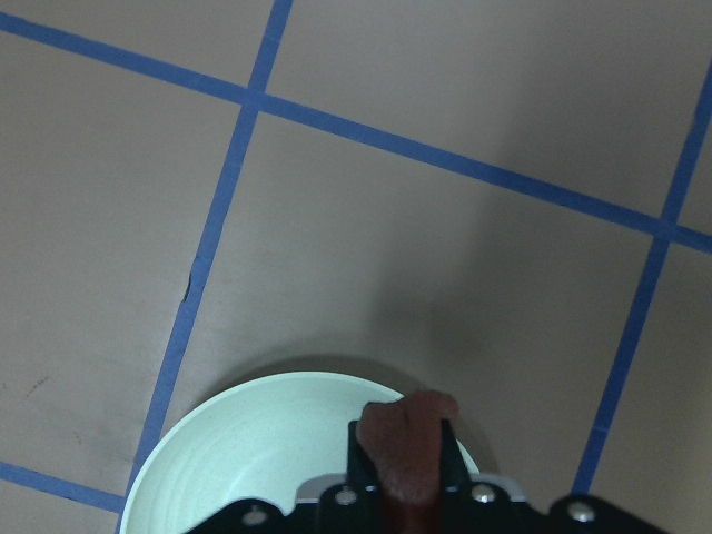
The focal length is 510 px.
Of the spot at (432, 165) and the spot at (414, 502), which has the smaller depth? Format: JSON
Answer: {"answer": "spot at (414, 502)"}
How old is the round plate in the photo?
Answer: The photo can't tell us how old the plate is.
Depth to the spot at (315, 204), please. (Unit: cm) Format: JSON
Answer: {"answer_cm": 28.5}
Report the depth difference of the spot at (287, 348) with respect to the dark reddish-brown bun seen at (406, 439). (Unit: cm) Format: JSON
Answer: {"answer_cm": 14.7}
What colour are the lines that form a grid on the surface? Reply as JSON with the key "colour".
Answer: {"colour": "blue"}
distance from camera to the spot at (672, 446) in cm? Format: JSON
Answer: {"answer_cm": 29.1}
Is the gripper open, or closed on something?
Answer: Closed on an object
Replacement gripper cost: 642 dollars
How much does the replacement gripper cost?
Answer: 642 dollars
